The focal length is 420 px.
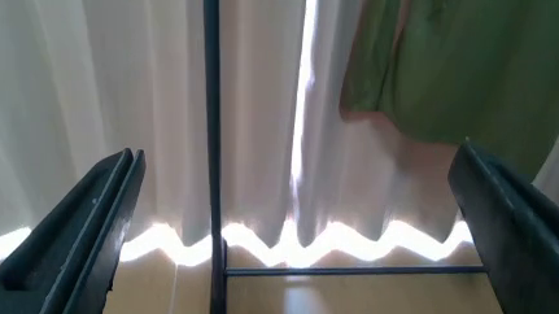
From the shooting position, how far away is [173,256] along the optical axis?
1.023 metres

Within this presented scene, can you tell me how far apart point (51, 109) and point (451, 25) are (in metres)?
0.745

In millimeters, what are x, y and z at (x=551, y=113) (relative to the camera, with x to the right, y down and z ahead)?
(367, -58, 585)

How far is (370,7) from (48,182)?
2.509ft

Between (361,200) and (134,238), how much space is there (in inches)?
22.26

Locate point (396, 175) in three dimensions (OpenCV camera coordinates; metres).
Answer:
(0.260, 0.043, 0.961)

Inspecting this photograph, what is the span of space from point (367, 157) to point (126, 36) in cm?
54.8

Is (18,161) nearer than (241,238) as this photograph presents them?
Yes

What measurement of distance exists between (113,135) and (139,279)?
1.147 feet

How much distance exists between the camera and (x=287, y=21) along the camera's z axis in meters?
0.753

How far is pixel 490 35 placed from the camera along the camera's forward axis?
2.067ft

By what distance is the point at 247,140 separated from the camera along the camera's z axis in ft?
3.044

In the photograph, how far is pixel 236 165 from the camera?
3.192ft

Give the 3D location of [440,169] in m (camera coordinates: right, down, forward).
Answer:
(0.359, 0.028, 0.962)

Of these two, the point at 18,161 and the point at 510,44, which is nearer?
the point at 510,44

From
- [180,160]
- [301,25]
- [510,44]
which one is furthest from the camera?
[180,160]

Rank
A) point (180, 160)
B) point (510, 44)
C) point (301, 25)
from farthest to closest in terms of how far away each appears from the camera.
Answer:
1. point (180, 160)
2. point (301, 25)
3. point (510, 44)

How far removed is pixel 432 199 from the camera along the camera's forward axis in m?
1.021

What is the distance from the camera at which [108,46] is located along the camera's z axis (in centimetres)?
75.0

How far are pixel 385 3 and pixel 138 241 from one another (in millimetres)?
772

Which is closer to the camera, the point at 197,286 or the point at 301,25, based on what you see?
the point at 301,25

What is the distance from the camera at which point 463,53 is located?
26.10 inches

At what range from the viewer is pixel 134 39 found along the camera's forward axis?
0.762 m
